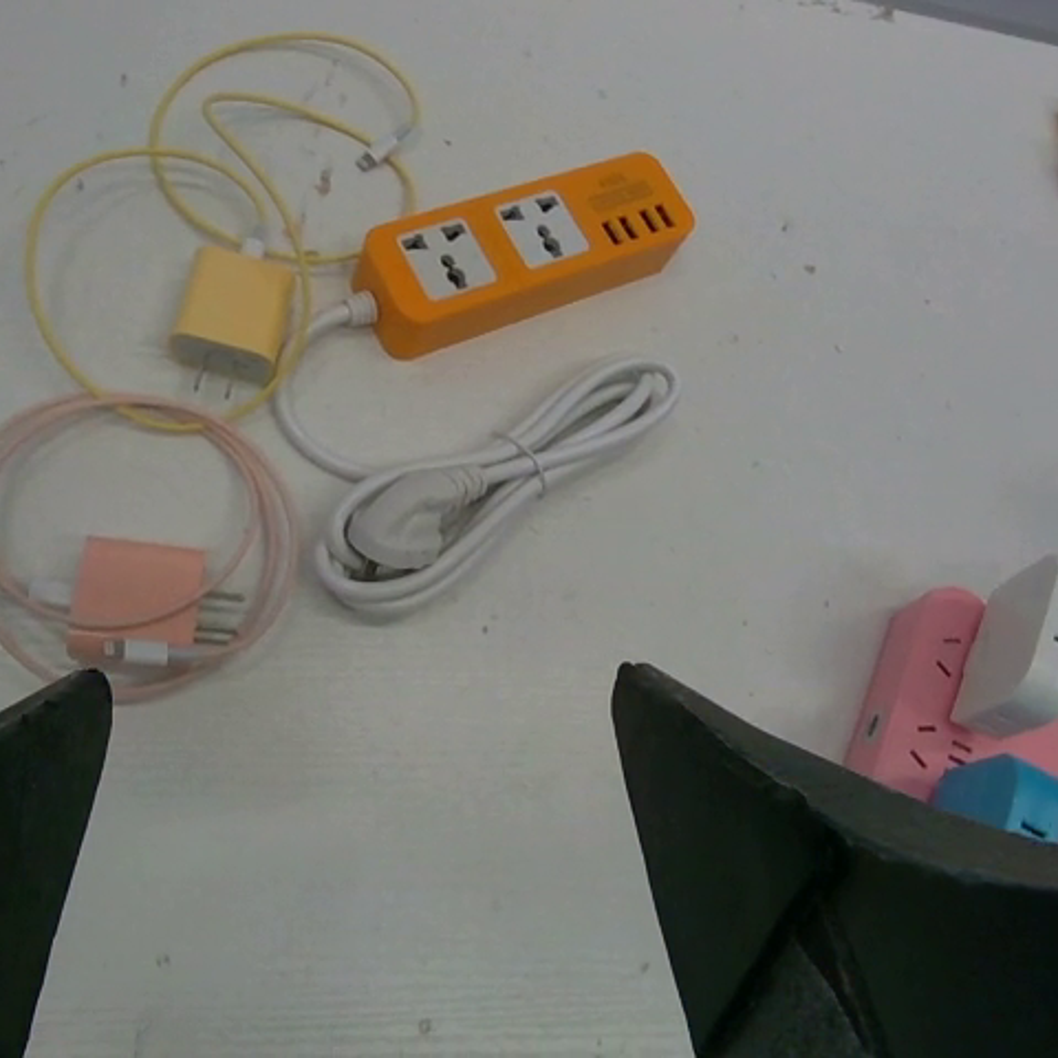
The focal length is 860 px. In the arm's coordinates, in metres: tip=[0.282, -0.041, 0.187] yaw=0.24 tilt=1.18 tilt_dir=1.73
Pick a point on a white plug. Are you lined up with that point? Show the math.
White plug: pixel (1026, 666)
Where the gripper would land if lowered straight down: (285, 757)
Offset right in the picture ≈ 0.256 m
Offset up in the picture ≈ 0.029 m
Picture right, in the arm's axes = (cos(yaw), sin(yaw)) = (cos(0.24), sin(0.24)) = (0.971, 0.238)
Picture up, in the arm's axes = (-sin(yaw), cos(yaw)) = (-0.238, 0.971)
Move = offset right · picture right + offset up · picture up = 0.256 · (0.971, 0.238) + 0.029 · (-0.238, 0.971) = (0.242, 0.089) m
New position = tip + move = (0.282, -0.041) + (0.242, 0.089) = (0.524, 0.048) m
Distance to move = √(0.242² + 0.089²) = 0.258 m
Lined up (within 0.02 m)? 0.258 ≥ 0.02, so no
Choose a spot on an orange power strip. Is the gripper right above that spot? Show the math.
Orange power strip: pixel (463, 270)
Where the gripper would land if lowered straight down: (285, 757)
Offset right in the picture ≈ 0.062 m
Offset up in the picture ≈ 0.196 m
Picture right, in the arm's axes = (cos(yaw), sin(yaw)) = (cos(0.24), sin(0.24)) = (0.971, 0.238)
Picture up, in the arm's axes = (-sin(yaw), cos(yaw)) = (-0.238, 0.971)
Move = offset right · picture right + offset up · picture up = 0.062 · (0.971, 0.238) + 0.196 · (-0.238, 0.971) = (0.014, 0.205) m
New position = tip + move = (0.282, -0.041) + (0.014, 0.205) = (0.296, 0.164) m
Distance to move = √(0.014² + 0.205²) = 0.205 m
Lined up (within 0.02 m)? 0.205 ≥ 0.02, so no
